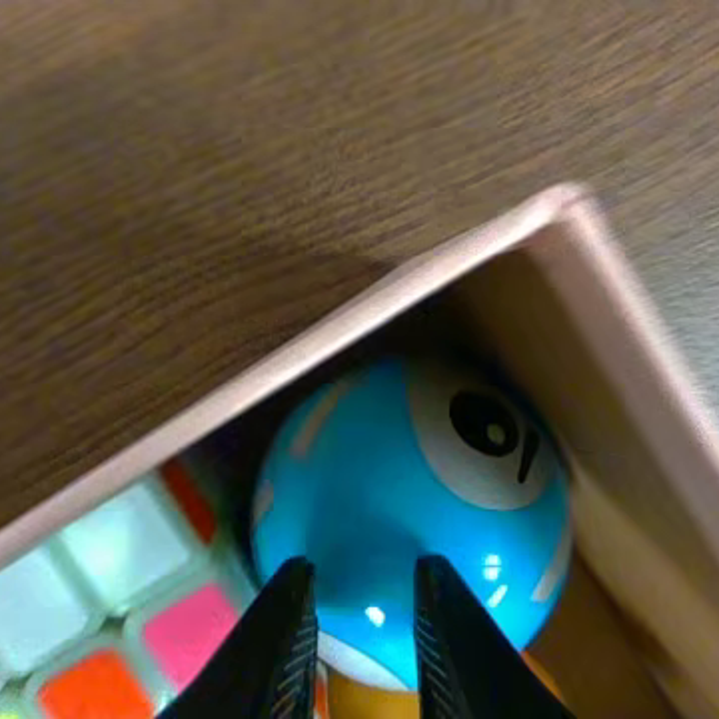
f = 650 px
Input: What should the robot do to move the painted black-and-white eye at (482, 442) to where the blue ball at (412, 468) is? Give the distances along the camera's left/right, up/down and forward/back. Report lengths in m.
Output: 0.012m left, 0.004m down and 0.005m back.
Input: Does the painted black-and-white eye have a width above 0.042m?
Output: No.
